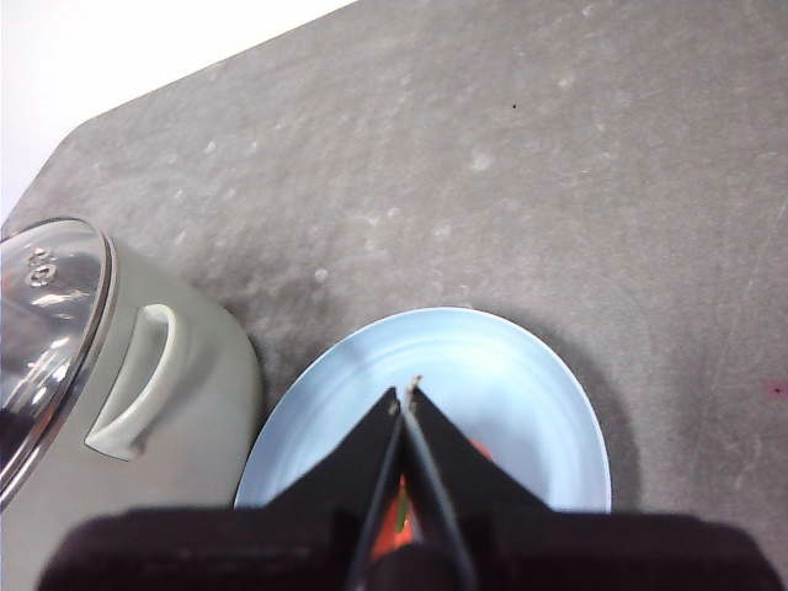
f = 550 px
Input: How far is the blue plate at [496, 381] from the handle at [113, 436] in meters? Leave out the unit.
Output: 0.186
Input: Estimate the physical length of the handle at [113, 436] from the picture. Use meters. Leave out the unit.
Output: 0.070
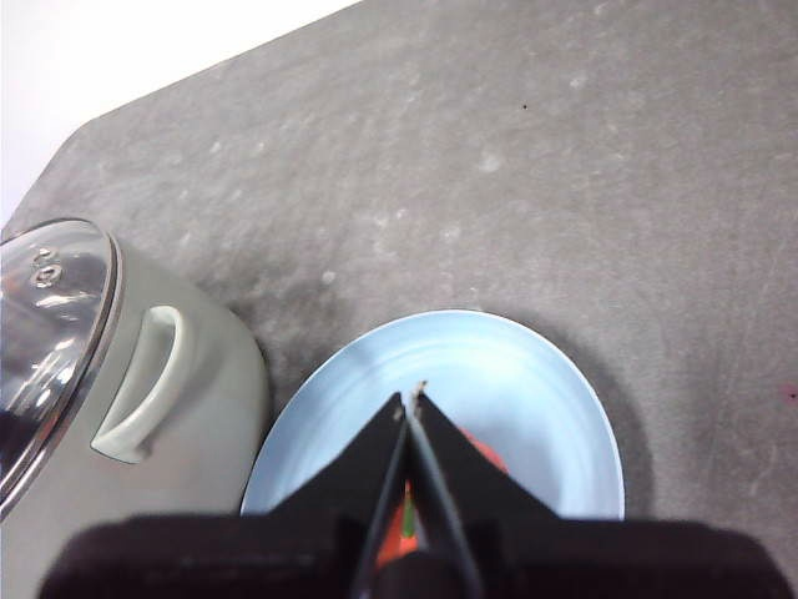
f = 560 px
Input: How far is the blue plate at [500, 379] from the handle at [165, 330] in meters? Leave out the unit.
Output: 0.174
